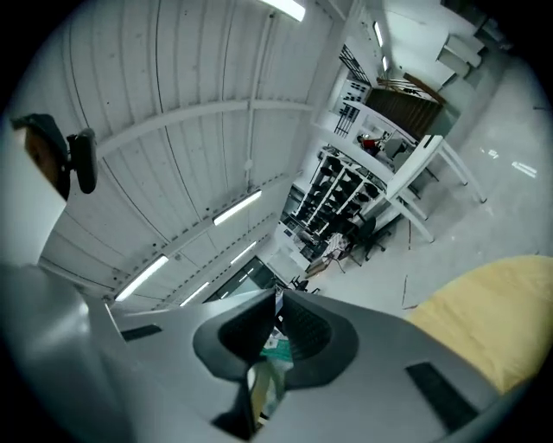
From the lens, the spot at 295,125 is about 2.51 m away.
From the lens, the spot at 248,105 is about 1.27 m away.
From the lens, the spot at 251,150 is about 2.14 m away.
